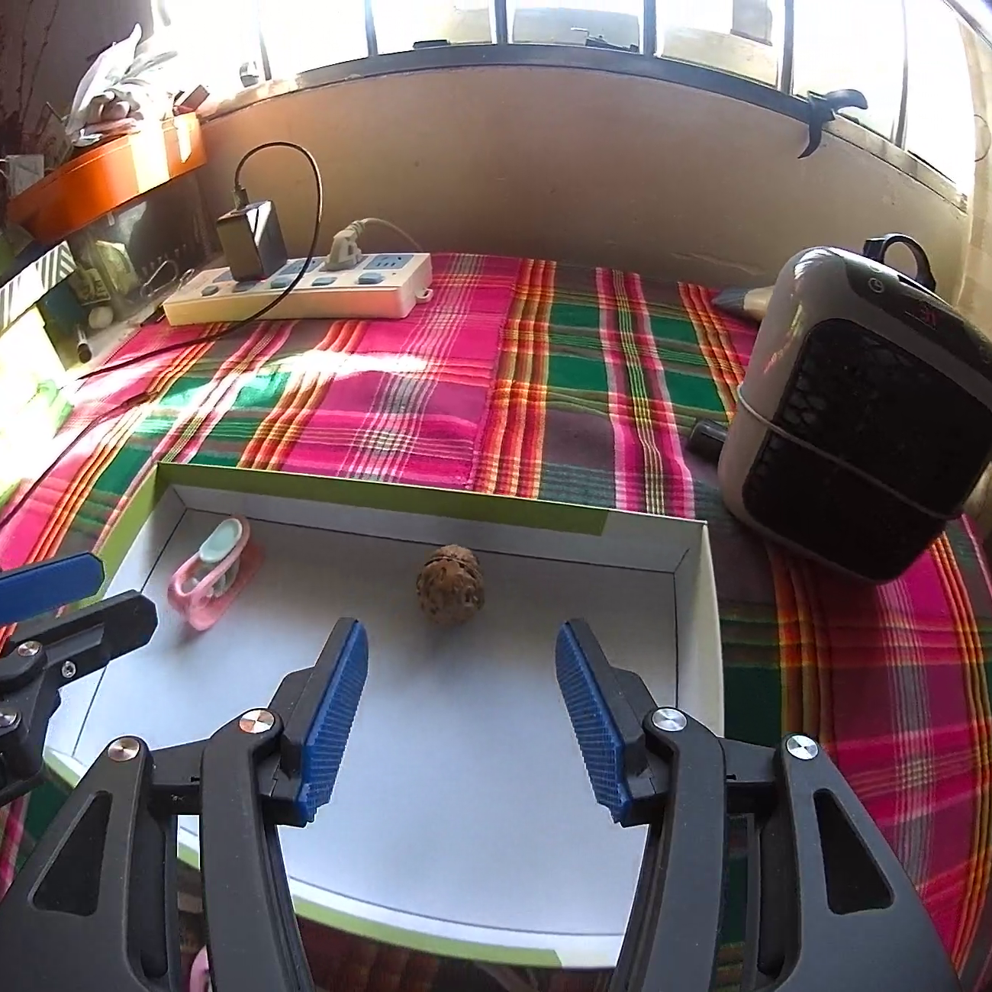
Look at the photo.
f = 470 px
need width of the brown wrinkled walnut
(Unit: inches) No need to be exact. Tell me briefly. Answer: Close to 1 inch.
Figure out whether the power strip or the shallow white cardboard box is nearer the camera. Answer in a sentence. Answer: It looks like the shallow white cardboard box is nearer.
